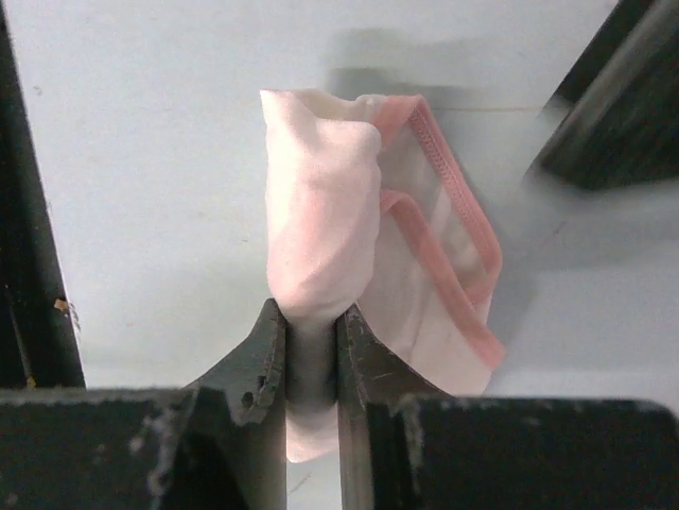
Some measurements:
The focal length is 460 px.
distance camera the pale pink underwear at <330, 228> 11.7 centimetres
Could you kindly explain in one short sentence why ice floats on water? Ice floats because it is less dense than liquid water.
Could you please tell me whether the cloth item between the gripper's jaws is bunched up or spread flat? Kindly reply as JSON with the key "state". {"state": "bunched up"}
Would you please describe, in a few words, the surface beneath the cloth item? A plain, whitish flat surface
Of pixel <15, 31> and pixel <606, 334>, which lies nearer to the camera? Pixel <15, 31>
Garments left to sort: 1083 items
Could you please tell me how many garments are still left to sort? 1083 items
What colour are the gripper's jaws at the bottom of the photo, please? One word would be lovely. Black
